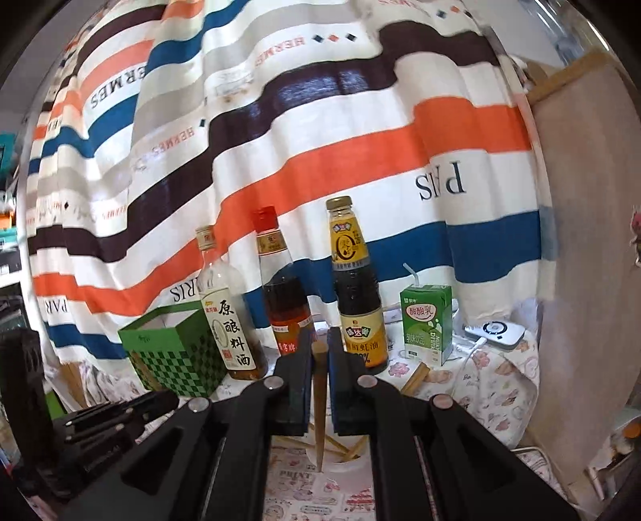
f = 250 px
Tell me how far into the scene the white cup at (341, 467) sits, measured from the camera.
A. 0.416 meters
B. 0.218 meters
B.
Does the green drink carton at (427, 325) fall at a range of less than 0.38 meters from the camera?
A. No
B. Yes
B.
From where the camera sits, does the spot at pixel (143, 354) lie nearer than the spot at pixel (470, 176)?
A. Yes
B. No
B.
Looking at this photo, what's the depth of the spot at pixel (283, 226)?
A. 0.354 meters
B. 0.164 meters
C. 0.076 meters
A.
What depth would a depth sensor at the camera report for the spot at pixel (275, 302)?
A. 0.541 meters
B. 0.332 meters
B.
